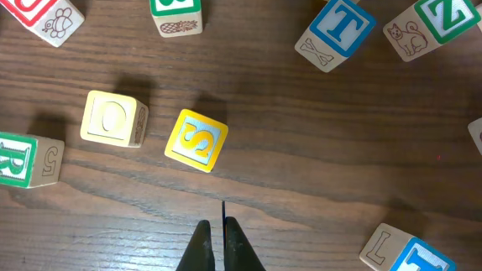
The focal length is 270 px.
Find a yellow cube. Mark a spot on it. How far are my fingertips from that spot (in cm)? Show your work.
Where the fingertips would meet: at (209, 243), depth ≈ 9.5 cm
Yellow cube: at (115, 117), depth ≈ 16.0 cm
Ahead = object depth - fingertip depth = 16.0 - 9.5 = 6.5 cm
Right of the fingertips ≈ -5.5 cm
Down from the fingertips ≈ -5.1 cm
Total distance = √(ahead² + right² + down²) = √(6.5² + (-5.5)² + (-5.1)²) = 9.9 cm
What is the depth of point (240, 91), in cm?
19.0
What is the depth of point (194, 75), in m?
0.191
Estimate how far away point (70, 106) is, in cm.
19.1
